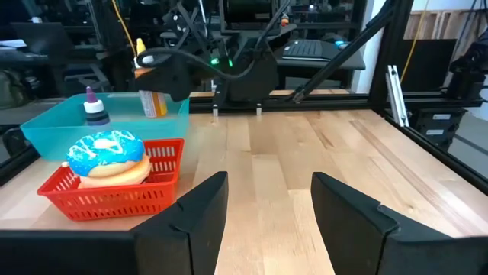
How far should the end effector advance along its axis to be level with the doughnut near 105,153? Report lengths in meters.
About 0.161 meters.

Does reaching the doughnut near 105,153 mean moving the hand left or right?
Left.

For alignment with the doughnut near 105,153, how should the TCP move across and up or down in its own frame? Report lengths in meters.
0.172 meters to the left, 0.055 meters down.

